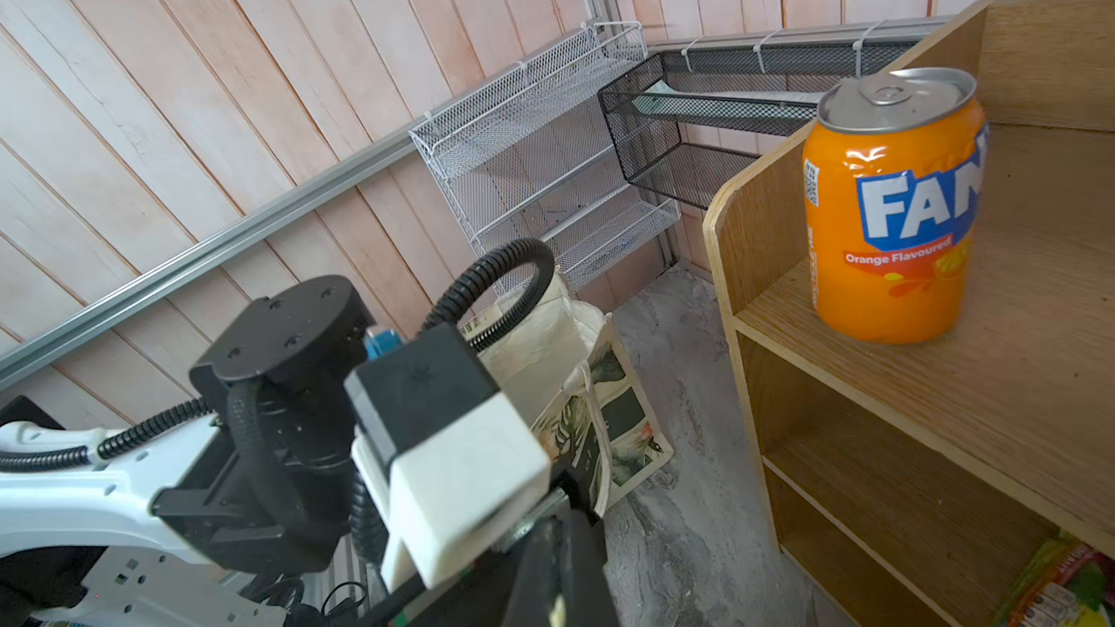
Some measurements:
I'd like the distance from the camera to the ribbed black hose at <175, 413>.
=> 24.8 cm
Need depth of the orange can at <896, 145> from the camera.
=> 17.2 cm
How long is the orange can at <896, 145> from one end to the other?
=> 11.8 cm
